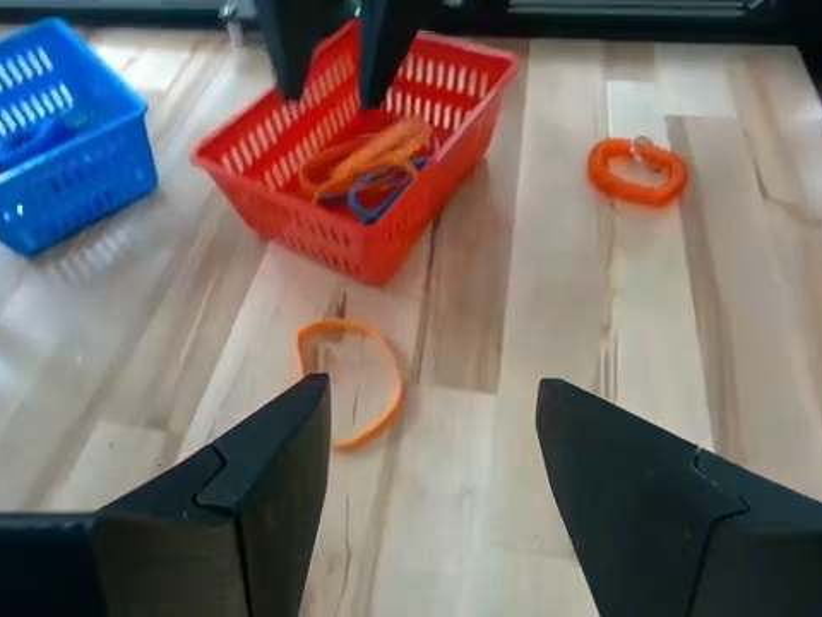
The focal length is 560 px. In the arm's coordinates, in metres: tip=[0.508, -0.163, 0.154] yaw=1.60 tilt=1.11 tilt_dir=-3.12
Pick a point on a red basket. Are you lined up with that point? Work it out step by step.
Red basket: at (454, 76)
Going straight down, the gripper lands at: (413, 601)
Gap right in the picture ≈ 0.033 m
Gap up in the picture ≈ 0.261 m
Picture right, in the arm's axes = (cos(yaw), sin(yaw)) = (cos(1.60), sin(1.60)) = (-0.029, 1.000)
Picture up, in the arm's axes = (-sin(yaw), cos(yaw)) = (-1.000, -0.029)
Move = gap right × picture right + gap up × picture up = 0.033 × (-0.029, 1.000) + 0.261 × (-1.000, -0.029) = (-0.262, 0.025) m
Goal = tip + move = (0.508, -0.163) + (-0.262, 0.025) = (0.246, -0.138) m
Distance to move = √((-0.262)² + 0.025²) = 0.263 m
Lined up (within 0.02 m)? 0.263 ≥ 0.02, so no
